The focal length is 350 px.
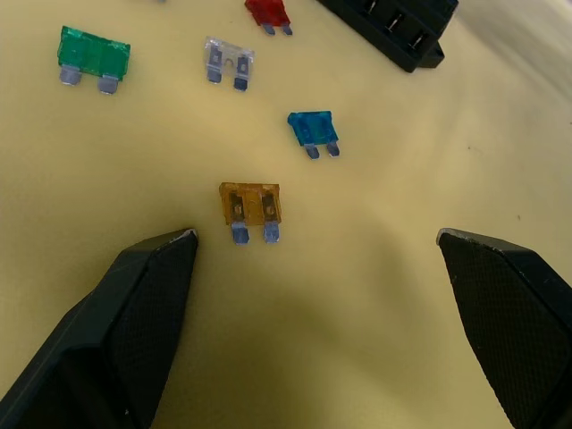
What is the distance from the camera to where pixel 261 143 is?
0.417 feet

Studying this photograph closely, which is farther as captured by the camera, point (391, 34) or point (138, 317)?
point (391, 34)

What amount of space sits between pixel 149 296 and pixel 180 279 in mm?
15

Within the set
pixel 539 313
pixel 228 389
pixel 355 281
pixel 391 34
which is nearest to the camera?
pixel 539 313

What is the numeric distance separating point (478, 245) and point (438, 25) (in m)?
0.14

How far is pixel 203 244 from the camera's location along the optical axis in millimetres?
101

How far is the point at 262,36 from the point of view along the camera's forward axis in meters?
0.16

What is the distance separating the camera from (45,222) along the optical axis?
0.285ft

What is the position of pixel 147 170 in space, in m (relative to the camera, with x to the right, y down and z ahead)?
(-0.040, -0.012, 0.104)

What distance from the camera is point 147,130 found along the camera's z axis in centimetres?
11.0

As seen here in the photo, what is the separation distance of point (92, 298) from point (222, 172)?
6.0 centimetres

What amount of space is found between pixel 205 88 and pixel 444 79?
0.496 feet

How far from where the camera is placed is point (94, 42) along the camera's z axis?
110mm

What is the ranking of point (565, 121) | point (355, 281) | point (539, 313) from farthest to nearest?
point (565, 121), point (355, 281), point (539, 313)

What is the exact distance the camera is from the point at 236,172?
116mm

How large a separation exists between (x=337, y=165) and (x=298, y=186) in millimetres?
22

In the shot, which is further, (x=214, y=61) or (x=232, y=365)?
(x=214, y=61)

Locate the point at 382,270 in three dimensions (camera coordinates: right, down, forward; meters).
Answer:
(0.033, 0.020, 0.120)

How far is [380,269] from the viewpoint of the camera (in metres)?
0.12

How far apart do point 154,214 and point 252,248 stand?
3.0cm

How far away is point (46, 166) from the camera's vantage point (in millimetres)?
93

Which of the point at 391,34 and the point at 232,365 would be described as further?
the point at 391,34

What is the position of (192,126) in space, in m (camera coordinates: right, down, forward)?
(-0.030, -0.028, 0.118)
